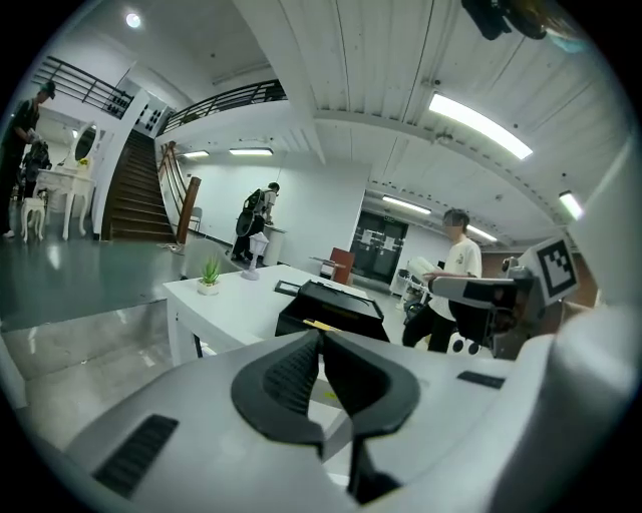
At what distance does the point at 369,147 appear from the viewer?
7.653 ft

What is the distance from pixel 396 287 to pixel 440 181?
3.167 m

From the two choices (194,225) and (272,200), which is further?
(194,225)

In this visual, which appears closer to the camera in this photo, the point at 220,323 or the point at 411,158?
the point at 220,323

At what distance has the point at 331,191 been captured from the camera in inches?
120.63

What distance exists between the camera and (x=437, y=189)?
2790 millimetres

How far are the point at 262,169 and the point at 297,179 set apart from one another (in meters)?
1.010

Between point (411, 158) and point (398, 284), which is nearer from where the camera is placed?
point (411, 158)

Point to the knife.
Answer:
[324,326]

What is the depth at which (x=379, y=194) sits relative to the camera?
388.3cm

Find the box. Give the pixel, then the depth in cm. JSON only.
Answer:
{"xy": [330, 307], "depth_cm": 39.2}

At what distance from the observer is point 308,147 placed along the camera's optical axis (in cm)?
287.9

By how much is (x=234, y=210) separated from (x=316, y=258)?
8.046ft

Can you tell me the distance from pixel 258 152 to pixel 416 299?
5.264 meters

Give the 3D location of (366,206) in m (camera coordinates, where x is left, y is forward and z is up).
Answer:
(-1.401, 4.342, 1.487)

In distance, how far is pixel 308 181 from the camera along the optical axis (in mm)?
3130

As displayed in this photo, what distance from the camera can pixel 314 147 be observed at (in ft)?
8.561

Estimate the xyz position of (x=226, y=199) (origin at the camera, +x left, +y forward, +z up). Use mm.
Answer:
(2461, 3468, 1476)

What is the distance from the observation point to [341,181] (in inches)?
119.12
